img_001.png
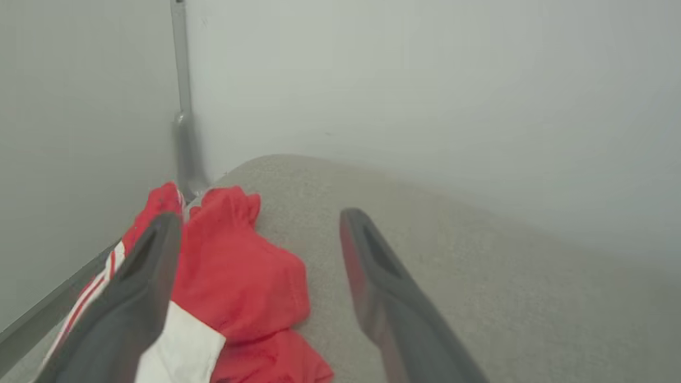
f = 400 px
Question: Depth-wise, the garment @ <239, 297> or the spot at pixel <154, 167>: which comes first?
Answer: the garment @ <239, 297>

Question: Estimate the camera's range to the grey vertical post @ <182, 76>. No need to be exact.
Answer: 676 mm

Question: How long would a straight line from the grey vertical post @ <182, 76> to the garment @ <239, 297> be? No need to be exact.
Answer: 547 mm

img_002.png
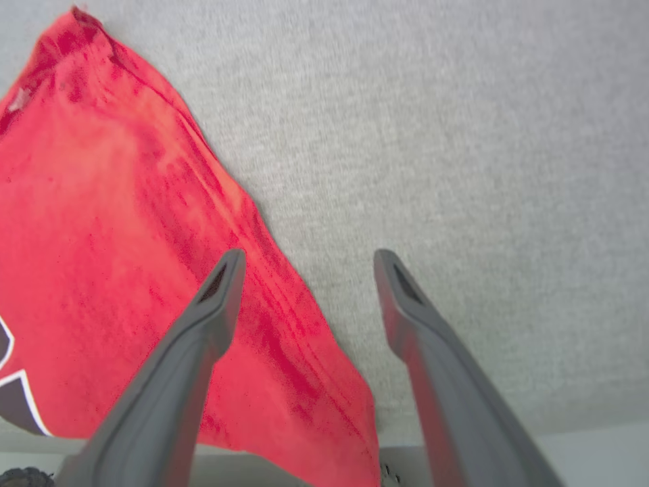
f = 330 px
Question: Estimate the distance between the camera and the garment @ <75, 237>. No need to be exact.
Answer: 171 mm

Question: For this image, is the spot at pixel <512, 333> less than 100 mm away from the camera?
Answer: nope

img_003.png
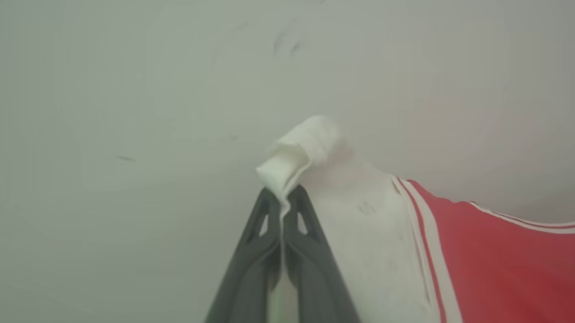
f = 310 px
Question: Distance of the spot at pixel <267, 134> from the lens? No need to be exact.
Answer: 239 mm

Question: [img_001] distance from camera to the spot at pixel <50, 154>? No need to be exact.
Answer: 475 mm

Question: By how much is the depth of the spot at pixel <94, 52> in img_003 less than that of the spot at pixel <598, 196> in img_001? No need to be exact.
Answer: 357 mm

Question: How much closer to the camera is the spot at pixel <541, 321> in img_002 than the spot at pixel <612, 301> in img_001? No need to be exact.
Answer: 222 mm

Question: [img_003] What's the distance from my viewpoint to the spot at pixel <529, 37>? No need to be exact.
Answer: 218 mm

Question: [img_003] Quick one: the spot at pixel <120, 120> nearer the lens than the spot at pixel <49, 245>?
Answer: yep

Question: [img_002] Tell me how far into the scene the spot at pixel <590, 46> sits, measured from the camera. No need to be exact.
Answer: 167 mm

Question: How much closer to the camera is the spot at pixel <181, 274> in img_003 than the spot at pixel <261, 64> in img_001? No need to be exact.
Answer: 341 mm

